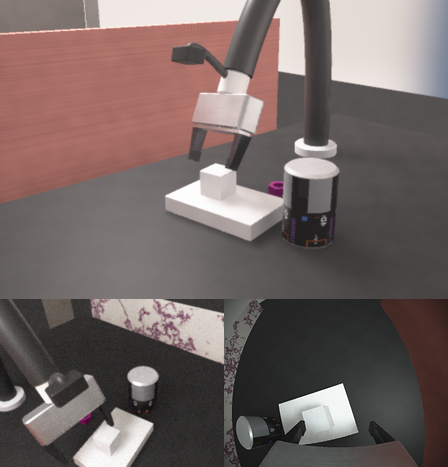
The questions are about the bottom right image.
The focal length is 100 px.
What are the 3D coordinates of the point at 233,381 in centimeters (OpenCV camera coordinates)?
(-56.3, -0.8, 34.6)

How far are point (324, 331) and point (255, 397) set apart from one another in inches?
12.75

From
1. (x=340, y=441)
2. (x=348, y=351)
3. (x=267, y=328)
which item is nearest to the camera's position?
(x=340, y=441)

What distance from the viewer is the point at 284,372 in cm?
27.0

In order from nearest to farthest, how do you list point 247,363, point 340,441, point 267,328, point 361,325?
point 340,441, point 361,325, point 247,363, point 267,328

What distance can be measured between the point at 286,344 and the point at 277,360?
0.205 feet

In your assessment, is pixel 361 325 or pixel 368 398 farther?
pixel 361 325

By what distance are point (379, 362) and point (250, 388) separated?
1.452 feet

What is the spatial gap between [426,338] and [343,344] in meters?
0.43

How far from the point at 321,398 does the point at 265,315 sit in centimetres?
66.2

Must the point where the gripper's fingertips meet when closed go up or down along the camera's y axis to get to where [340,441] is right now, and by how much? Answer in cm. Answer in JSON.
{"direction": "down", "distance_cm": 5.9}

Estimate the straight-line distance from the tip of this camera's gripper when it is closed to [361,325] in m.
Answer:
0.30

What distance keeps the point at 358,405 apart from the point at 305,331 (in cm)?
29.1

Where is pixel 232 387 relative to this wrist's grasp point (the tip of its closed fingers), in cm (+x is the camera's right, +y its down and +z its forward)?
(-56.3, -4.8, 17.7)

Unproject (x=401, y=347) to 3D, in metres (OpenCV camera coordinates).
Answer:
(0.195, -0.106, 0.239)

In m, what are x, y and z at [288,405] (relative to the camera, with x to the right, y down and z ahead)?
(-0.113, 0.053, 0.213)

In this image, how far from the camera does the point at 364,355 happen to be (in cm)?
24.8

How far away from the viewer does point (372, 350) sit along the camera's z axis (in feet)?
0.82

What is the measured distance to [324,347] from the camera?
0.27 meters

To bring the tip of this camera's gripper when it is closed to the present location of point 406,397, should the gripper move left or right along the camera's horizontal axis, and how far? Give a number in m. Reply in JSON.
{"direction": "right", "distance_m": 0.171}

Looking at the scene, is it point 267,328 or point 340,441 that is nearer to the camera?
point 340,441

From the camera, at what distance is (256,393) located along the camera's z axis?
269mm

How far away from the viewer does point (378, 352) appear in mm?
245

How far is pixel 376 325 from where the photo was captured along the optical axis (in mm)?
272

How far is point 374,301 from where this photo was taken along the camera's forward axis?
31.4cm

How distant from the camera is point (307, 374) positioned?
0.26 metres

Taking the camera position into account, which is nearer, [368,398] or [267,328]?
[368,398]
